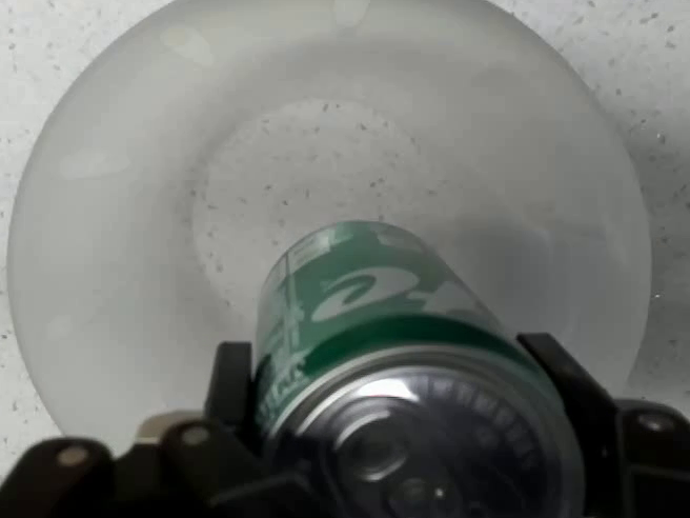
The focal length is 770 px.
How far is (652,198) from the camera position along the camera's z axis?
13.38 inches

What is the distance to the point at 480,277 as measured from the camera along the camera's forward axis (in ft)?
1.06

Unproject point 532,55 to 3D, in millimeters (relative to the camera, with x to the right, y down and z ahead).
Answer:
(55, -60, 243)

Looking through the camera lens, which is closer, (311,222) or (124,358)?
(124,358)

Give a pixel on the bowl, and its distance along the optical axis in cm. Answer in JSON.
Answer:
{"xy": [98, 201], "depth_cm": 26.5}

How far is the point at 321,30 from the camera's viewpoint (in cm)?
26.2

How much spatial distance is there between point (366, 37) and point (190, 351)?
0.14 meters

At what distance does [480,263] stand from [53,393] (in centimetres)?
17.5

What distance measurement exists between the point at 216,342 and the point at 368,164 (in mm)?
99

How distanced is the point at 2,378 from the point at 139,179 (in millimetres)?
132

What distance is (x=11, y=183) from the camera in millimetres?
312

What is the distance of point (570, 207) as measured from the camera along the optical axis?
0.908 feet

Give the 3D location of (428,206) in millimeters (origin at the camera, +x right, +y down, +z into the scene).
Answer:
(33, -21, 320)

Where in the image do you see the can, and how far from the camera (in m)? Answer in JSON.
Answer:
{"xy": [367, 279], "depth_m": 0.164}

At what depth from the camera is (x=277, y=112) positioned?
30.5cm

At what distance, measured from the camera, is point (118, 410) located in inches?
11.03

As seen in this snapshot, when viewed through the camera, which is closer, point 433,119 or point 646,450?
point 646,450

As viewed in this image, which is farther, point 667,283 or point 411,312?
point 667,283

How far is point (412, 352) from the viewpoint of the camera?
0.444 ft
